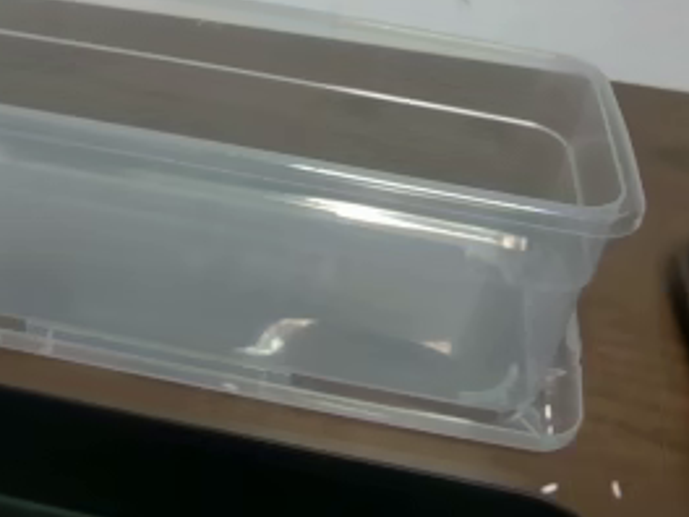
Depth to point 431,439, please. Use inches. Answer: Approximately 13 inches.
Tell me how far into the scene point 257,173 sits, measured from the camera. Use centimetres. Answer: The depth is 27 centimetres.
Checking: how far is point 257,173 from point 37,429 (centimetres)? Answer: roughly 10 centimetres
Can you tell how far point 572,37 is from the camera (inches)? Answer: That's 23 inches.
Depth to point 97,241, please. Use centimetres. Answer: I'd say 31 centimetres.
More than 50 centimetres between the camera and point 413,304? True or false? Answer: false
